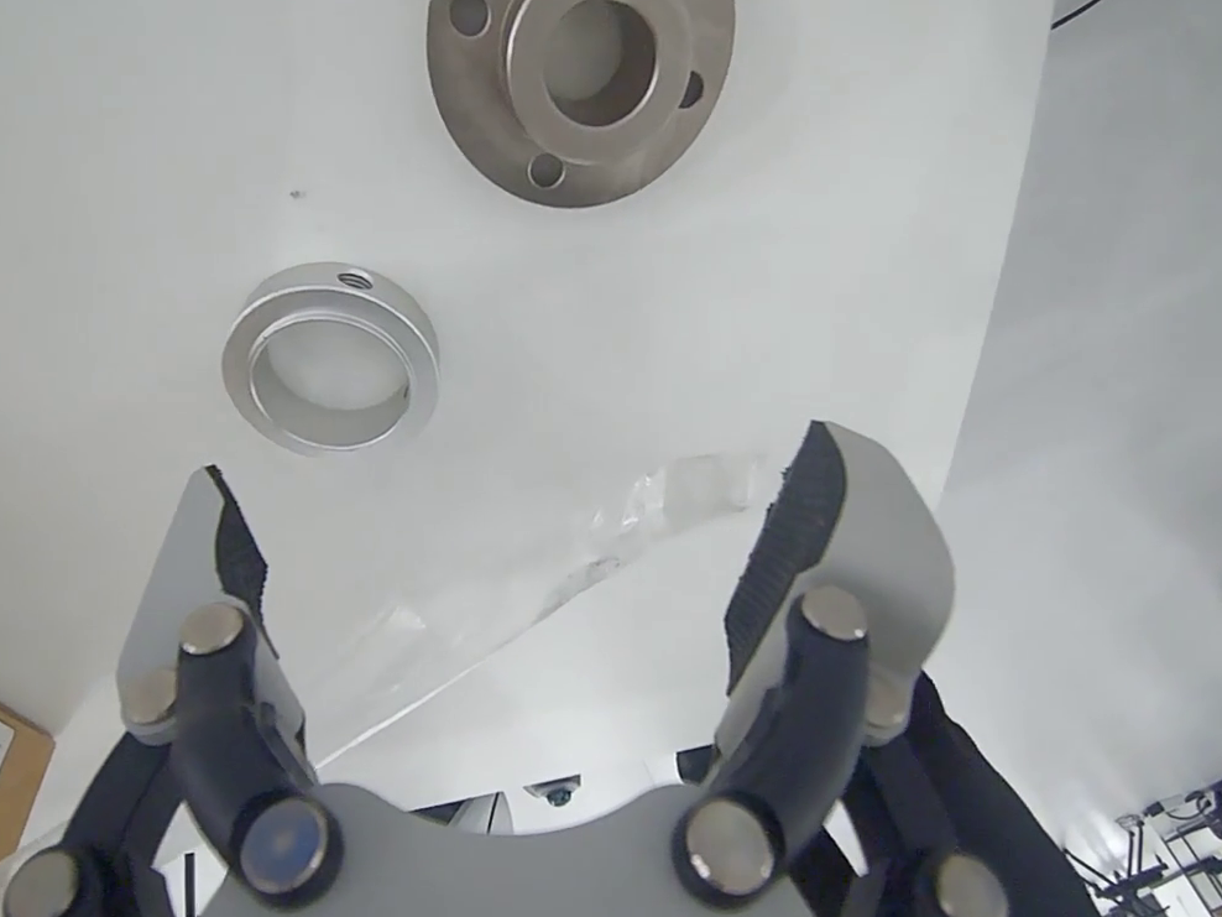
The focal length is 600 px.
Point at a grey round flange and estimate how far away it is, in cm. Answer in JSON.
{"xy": [319, 291], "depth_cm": 13.2}
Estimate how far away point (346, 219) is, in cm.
12.6
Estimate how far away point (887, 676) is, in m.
0.074
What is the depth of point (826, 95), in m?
0.117
